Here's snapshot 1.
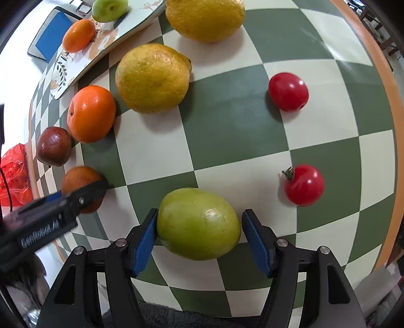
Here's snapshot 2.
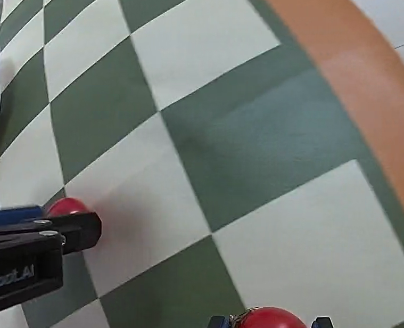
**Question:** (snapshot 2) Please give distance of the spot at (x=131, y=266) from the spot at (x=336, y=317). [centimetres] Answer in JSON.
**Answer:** {"answer_cm": 10.3}

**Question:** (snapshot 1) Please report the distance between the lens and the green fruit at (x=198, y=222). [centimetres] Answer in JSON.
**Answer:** {"answer_cm": 8.4}

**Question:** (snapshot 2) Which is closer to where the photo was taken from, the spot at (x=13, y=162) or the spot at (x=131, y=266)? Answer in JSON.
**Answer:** {"answer": "spot at (x=131, y=266)"}

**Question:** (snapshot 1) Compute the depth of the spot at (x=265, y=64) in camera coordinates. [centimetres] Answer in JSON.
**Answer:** {"answer_cm": 9.9}

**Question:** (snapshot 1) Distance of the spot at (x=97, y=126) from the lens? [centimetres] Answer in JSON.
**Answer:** {"answer_cm": 12.0}

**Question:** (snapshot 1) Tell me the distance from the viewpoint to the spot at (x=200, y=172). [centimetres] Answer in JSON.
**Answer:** {"answer_cm": 13.0}

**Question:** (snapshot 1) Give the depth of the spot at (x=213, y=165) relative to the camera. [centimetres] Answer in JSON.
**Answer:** {"answer_cm": 12.6}

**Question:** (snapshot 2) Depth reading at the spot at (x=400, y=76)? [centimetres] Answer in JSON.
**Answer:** {"answer_cm": 13.3}

